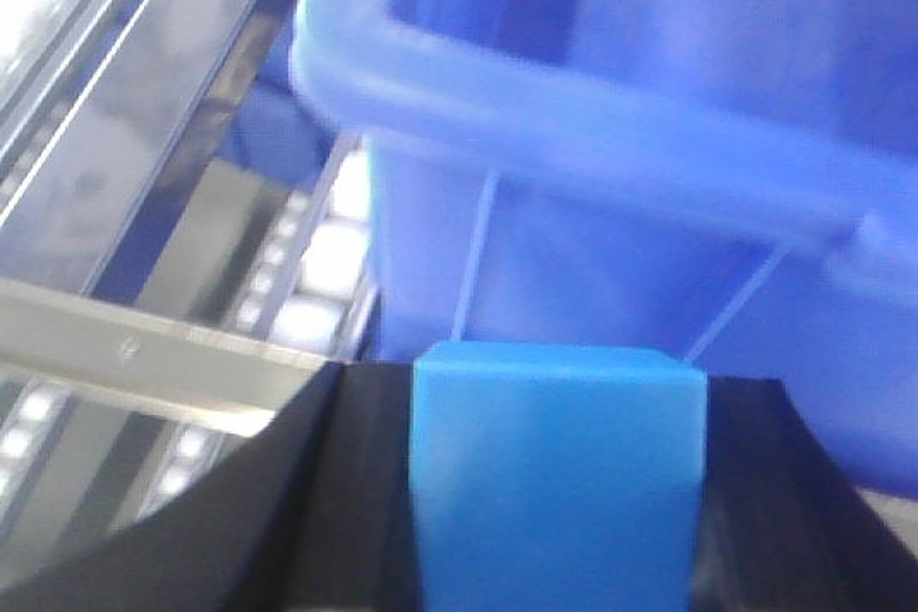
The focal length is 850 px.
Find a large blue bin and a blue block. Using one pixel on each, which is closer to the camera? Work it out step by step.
Large blue bin: pixel (752, 126), depth ~ 17.3 cm
Blue block: pixel (558, 455), depth ~ 9.8 cm
Depths: 9.8 < 17.3
Answer: blue block
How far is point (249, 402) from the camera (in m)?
0.314
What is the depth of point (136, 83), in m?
0.335
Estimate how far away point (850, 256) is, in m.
0.171
